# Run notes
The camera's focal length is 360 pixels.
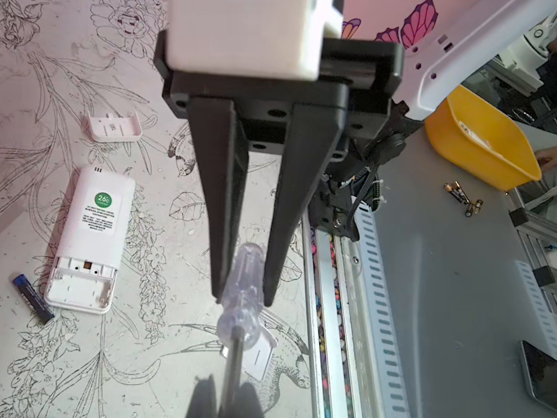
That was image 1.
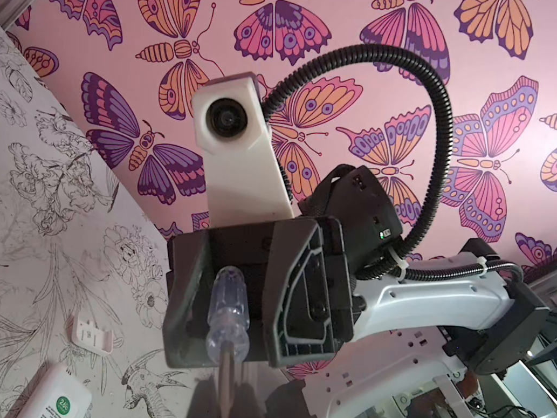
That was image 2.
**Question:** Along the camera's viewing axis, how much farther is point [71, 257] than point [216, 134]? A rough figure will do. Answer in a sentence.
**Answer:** Relative to the camera, point [71, 257] is deeper than point [216, 134] by 26 cm.

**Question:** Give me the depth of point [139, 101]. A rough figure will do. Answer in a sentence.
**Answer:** Measured from the camera, point [139, 101] is 68 cm away.

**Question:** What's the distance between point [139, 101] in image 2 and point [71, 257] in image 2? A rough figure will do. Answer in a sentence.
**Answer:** The distance of point [139, 101] in image 2 from point [71, 257] in image 2 is about 35 cm.

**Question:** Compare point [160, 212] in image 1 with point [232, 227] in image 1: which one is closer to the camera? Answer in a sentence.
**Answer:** Checking point [160, 212] in image 1 against point [232, 227] in image 1, the one with less depth is point [232, 227] in image 1.

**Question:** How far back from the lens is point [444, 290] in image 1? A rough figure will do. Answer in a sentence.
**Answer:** Seen from the camera, point [444, 290] in image 1 lies at a depth of 57 cm.

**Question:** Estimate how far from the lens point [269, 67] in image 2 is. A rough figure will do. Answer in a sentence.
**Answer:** Along the camera's viewing axis, point [269, 67] in image 2 is 67 cm out.

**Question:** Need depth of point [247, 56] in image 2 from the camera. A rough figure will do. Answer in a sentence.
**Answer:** Point [247, 56] in image 2 has a depth from the camera of 67 cm.

